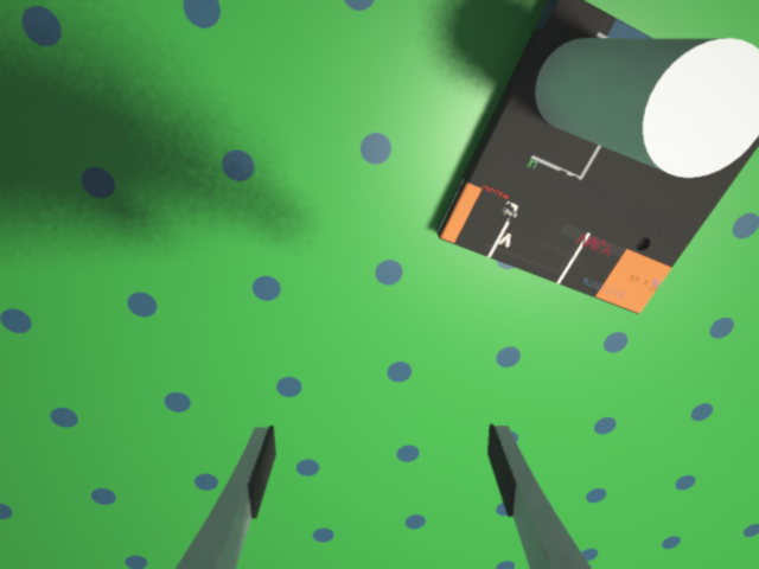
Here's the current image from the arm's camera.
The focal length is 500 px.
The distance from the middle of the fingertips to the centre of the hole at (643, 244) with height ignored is 11 cm.
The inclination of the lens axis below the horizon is 63°.
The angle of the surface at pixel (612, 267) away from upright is 90°.
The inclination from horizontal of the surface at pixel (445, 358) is 0°.
